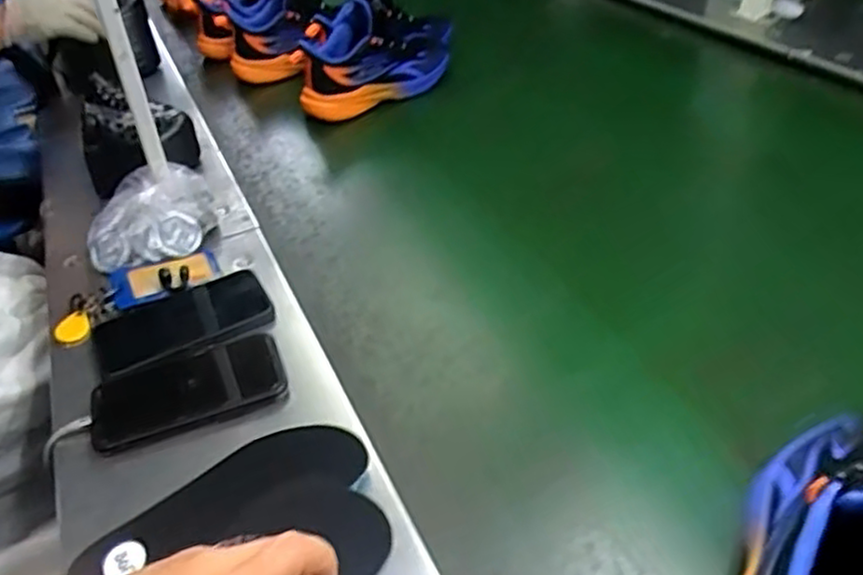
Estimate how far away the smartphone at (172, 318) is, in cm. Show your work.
Edge pixels: (93, 350), (267, 293)
Actual size across the line of sight ≈ 17.4 cm
Apparent size = √((267 - 93)² + (350 - 293)²) = 183 px
Focal length ≈ 720 px
Depth = focal length · actual size / apparent size = 720 · 17.4 / 183 = 68.5 cm
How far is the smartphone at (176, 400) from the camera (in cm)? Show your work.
Edge pixels: (90, 424), (282, 361)
Actual size across the line of sight ≈ 17.3 cm
Apparent size = √((282 - 90)² + (424 - 361)²) = 202 px
Depth = focal length · actual size / apparent size = 720 · 17.3 / 202 = 61.7 cm
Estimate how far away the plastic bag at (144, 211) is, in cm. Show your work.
Edge pixels: (88, 233), (217, 203)
Actual size across the line of sight ≈ 14.9 cm
Apparent size = √((217 - 88)² + (233 - 203)²) = 132 px
Depth = focal length · actual size / apparent size = 720 · 14.9 / 132 = 81.3 cm
